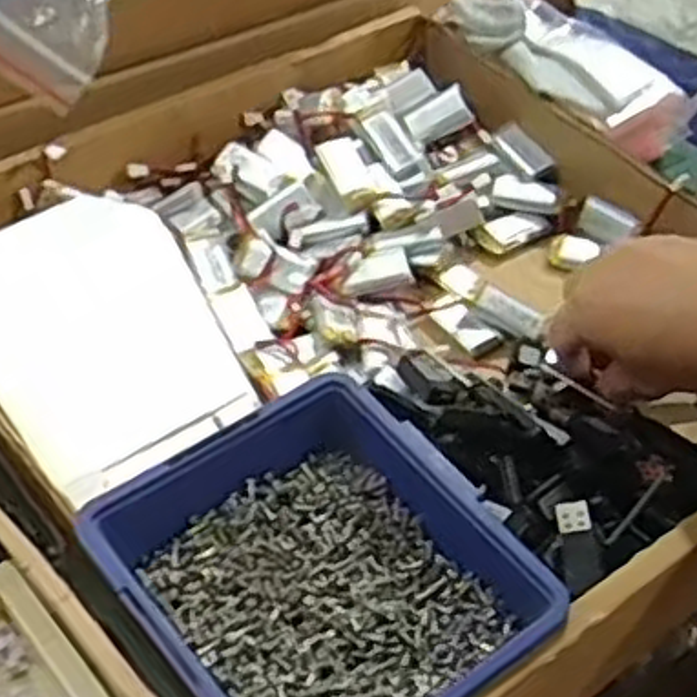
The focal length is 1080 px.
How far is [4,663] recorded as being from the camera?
413 mm

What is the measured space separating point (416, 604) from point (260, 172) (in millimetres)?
281

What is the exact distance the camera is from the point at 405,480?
0.421 m

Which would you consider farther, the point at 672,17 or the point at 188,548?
the point at 672,17

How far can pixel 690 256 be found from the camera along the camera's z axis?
1.398 feet

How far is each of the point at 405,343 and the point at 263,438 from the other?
121mm

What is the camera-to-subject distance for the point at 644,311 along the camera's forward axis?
0.421m

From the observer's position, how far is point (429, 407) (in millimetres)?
465

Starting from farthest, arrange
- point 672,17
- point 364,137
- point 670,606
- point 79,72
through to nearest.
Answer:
point 672,17, point 364,137, point 79,72, point 670,606

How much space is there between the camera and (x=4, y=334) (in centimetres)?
50.4

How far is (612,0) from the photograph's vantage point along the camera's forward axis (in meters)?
1.326

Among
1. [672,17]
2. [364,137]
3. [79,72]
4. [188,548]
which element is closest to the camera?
[188,548]

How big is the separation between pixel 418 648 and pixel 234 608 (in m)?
0.069

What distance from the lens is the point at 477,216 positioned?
58.2cm

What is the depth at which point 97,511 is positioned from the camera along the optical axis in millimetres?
391

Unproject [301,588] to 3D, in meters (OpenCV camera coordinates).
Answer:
(-0.018, 0.092, 0.411)

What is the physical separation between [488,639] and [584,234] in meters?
0.280

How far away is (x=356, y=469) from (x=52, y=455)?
13.1 cm

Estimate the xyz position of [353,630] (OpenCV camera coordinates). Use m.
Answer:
(0.002, 0.105, 0.397)

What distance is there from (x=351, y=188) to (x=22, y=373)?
195mm

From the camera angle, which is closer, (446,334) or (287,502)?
(287,502)

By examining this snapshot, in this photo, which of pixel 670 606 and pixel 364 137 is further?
pixel 364 137

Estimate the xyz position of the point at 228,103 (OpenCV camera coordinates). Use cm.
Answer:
(-6.5, -13.6, 62.6)
